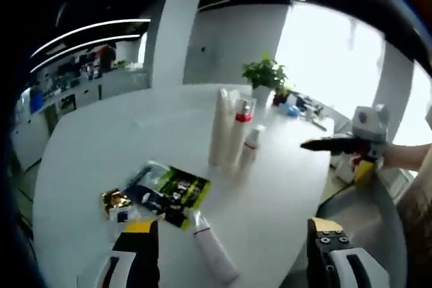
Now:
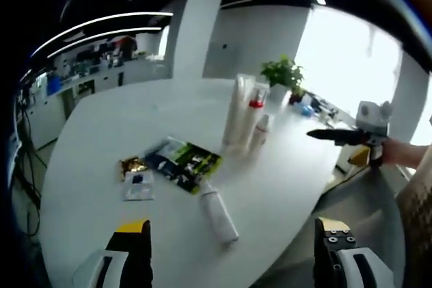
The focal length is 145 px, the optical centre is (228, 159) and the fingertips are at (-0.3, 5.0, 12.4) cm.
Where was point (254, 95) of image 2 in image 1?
[241, 107]
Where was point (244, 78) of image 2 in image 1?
[228, 89]
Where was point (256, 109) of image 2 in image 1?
[244, 123]
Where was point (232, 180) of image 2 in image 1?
[223, 206]
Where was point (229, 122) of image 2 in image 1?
[214, 140]
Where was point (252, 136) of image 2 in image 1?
[241, 154]
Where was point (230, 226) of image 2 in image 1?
[228, 265]
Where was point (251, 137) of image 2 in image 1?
[240, 155]
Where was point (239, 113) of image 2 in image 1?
[225, 129]
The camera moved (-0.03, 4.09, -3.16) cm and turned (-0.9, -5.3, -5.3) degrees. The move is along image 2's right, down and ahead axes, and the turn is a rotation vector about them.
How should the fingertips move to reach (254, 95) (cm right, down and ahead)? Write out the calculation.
Match in image 1: (241, 107)
Lens distortion: too large to triangulate
Estimated depth: about 29.7 cm
Right of the camera: about 5.9 cm
Down from the camera: about -14.2 cm
Offset = (right, down, depth) - fingertips = (5.9, -14.2, 29.7) - (-0.3, 5.0, 12.4) = (6.2, -19.2, 17.3) cm
Is that point where the fingertips would close? no
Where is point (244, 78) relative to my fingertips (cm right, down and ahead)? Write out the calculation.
Match in image 1: (228, 89)
Lens distortion: too large to triangulate
Estimated depth: about 23.9 cm
Right of the camera: about 3.0 cm
Down from the camera: about -15.1 cm
Offset = (right, down, depth) - fingertips = (3.0, -15.1, 23.9) - (-0.3, 5.0, 12.4) = (3.3, -20.1, 11.5) cm
Is that point where the fingertips would close? no
